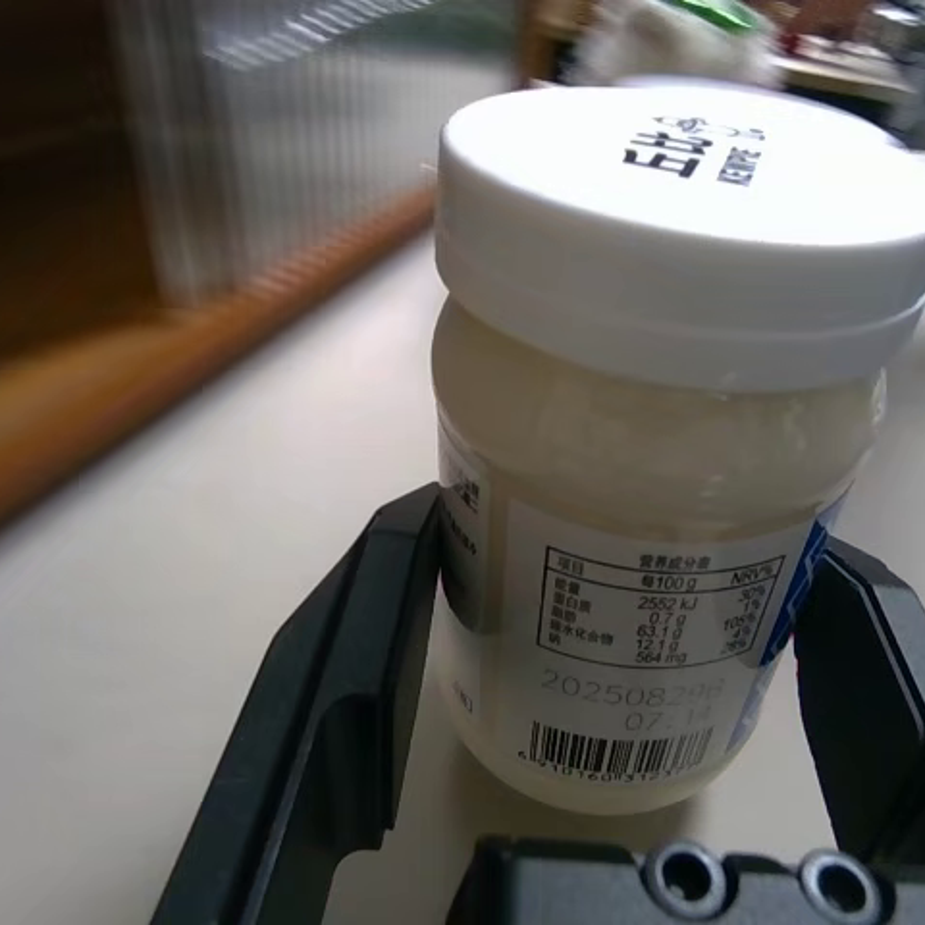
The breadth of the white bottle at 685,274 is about 4.5 centimeters.
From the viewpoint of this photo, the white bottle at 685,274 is 6.2 centimeters away.
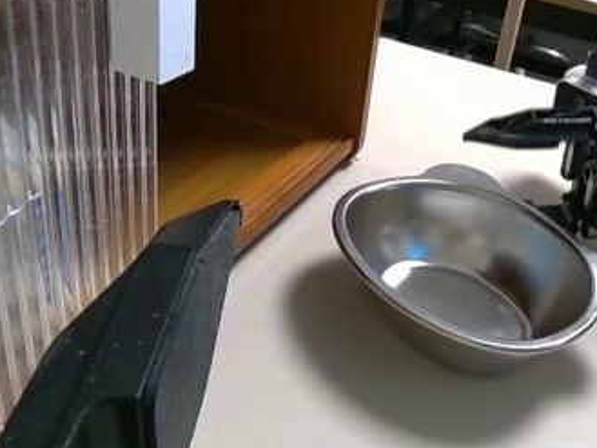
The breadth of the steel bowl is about 13.4 centimeters.
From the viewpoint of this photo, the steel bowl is 40.0 centimeters away.
